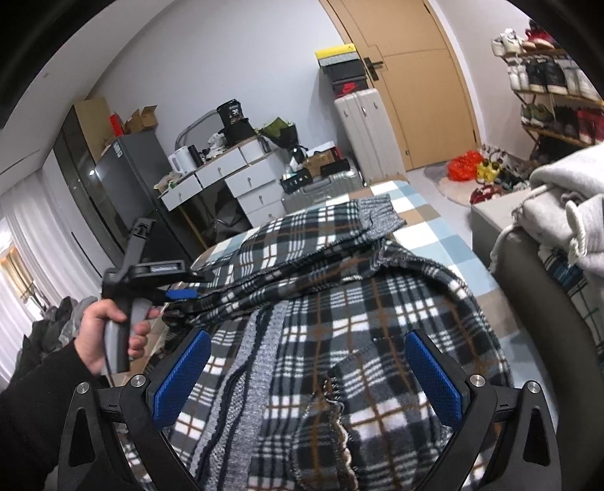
* **the grey knitted cuff at column 377, row 215 z-depth:** 0.366 metres.
* **point column 429, row 135 z-depth:** 1.477 metres.
* **front-most of point column 423, row 247, point column 338, row 138:** Point column 423, row 247.
* **direct distance the grey knitted cuff at column 377, row 215–point column 252, row 423:** 0.340 metres.
* **point column 432, row 216 vs point column 252, row 423 farther:** Point column 432, row 216.
* **point column 125, row 162 z distance from camera:** 1.293 metres.
* **point column 196, row 425 distance from lens:** 0.200 metres.
